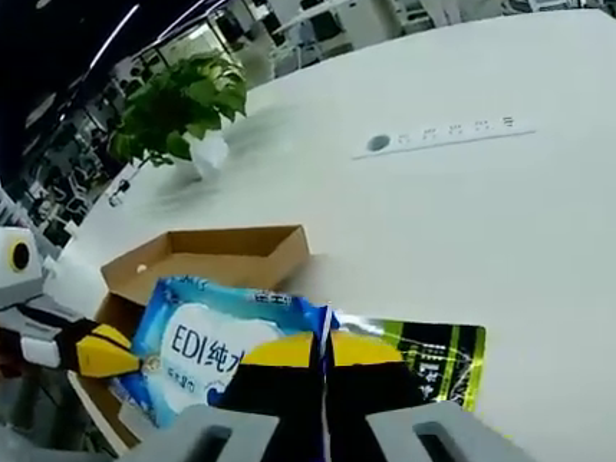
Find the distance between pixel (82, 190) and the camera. roughly 453.5 centimeters
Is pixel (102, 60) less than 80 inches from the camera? no
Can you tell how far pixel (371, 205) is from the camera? roughly 38.5 centimeters
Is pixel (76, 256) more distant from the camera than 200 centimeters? no
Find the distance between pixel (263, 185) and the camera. roughly 55.6 centimeters
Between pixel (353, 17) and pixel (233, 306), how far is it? roughly 315.0 centimeters
